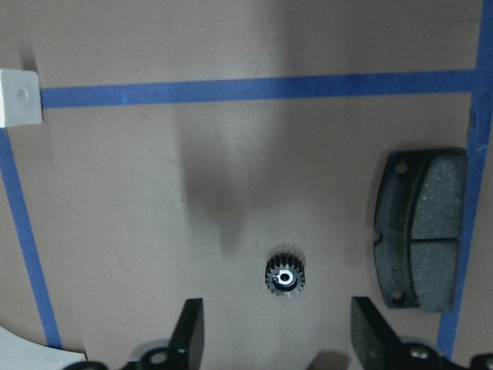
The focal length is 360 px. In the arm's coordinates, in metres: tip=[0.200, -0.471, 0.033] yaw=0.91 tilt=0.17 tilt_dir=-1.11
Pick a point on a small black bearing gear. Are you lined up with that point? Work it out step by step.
Small black bearing gear: pixel (285, 270)
Going straight down, the gripper lands at: (276, 275)
Gap right in the picture ≈ 0.005 m
Gap up in the picture ≈ 0.003 m
Picture right, in the arm's axes = (cos(yaw), sin(yaw)) = (cos(0.91), sin(0.91)) = (0.614, 0.790)
Picture up, in the arm's axes = (-sin(yaw), cos(yaw)) = (-0.790, 0.614)
Move = gap right · picture right + gap up · picture up = 0.005 · (0.614, 0.790) + 0.003 · (-0.790, 0.614) = (0.001, 0.006) m
New position = tip + move = (0.200, -0.471) + (0.001, 0.006) = (0.201, -0.465) m
Distance to move = √(0.001² + 0.006²) = 0.006 m
Lined up (within 0.02 m)? 0.006 < 0.02, so yes
